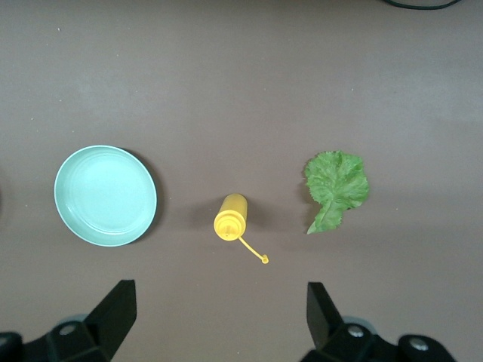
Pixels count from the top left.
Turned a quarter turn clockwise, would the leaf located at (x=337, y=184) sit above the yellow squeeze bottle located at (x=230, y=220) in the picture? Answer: No.
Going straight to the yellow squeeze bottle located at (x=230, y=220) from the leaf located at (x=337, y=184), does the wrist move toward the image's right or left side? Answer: Left.
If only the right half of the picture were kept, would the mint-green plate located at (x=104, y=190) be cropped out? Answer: Yes.
